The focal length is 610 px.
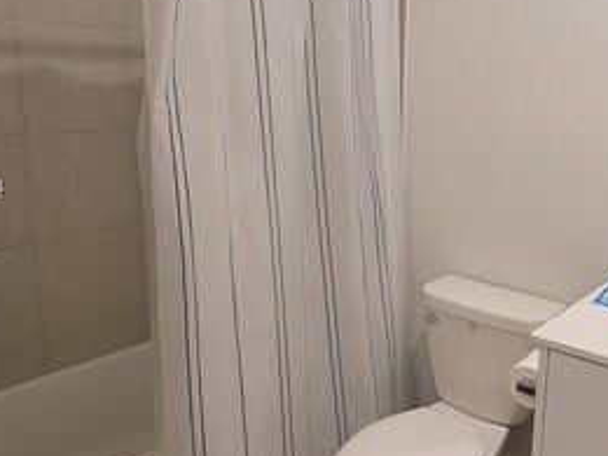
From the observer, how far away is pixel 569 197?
1.54 m

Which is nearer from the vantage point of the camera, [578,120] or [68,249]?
[578,120]

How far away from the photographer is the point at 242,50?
147cm

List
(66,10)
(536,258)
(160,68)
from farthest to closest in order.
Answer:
(66,10), (536,258), (160,68)

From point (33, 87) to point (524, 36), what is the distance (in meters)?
1.42

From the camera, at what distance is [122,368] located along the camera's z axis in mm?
2257

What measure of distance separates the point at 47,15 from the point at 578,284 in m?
1.72

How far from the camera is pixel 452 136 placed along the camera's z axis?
1796 mm

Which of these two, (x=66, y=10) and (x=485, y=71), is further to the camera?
(x=66, y=10)

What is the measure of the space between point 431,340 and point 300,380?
385 mm

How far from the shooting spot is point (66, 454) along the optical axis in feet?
7.00

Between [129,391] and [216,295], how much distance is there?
90 cm

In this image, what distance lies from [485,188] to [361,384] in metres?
0.70

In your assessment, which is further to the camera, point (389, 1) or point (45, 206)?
point (45, 206)

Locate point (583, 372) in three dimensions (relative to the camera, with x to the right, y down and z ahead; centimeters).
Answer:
(52, 27, 105)

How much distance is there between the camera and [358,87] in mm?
1715

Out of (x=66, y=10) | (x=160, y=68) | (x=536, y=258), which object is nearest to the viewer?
(x=160, y=68)

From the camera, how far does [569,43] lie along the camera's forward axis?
146cm

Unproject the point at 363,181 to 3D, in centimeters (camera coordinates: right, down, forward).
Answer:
(19, -14, 176)

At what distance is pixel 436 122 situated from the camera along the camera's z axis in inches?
72.2

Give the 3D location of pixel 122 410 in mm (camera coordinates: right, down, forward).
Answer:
(-544, 589, 2243)

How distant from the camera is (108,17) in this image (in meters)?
2.07

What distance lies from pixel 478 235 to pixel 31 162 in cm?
134
